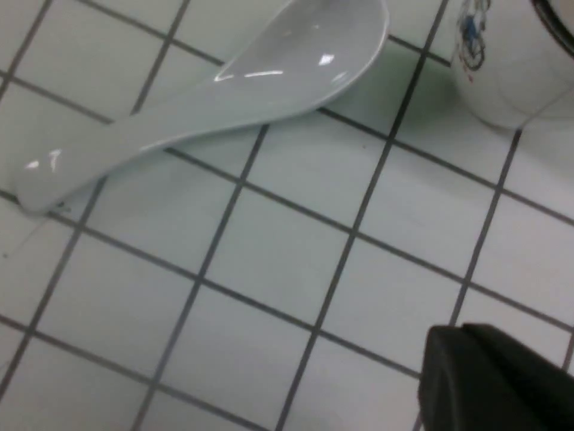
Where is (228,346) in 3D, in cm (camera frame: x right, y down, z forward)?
(-2.1, 4.8, 19.5)

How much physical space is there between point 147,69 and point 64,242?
7.2 centimetres

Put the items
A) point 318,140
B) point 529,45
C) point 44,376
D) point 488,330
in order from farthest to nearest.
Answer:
point 318,140
point 44,376
point 529,45
point 488,330

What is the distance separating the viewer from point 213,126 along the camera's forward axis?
206 mm

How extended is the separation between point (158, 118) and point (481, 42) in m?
0.114

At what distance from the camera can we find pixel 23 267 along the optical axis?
0.621 ft

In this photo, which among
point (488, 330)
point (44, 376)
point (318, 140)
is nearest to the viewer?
point (488, 330)

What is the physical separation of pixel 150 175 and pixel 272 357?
8.1 centimetres

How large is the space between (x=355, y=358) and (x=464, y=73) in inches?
4.29

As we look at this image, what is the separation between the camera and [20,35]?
0.664 feet

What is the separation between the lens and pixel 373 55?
21.9 centimetres

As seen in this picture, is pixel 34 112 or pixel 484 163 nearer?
pixel 34 112

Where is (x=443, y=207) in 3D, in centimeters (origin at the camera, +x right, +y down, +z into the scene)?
(6.1, -0.3, 21.5)

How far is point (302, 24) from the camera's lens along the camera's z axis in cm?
21.8

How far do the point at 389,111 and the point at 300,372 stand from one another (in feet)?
0.350

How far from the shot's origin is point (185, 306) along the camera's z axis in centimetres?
19.5

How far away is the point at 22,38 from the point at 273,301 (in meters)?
0.136

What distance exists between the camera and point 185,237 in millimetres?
199

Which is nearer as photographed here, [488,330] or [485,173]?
[488,330]

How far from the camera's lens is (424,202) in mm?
214

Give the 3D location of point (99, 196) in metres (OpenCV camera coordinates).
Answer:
(-0.069, -0.007, 0.197)

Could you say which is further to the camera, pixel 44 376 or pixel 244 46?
pixel 244 46

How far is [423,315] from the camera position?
207 millimetres
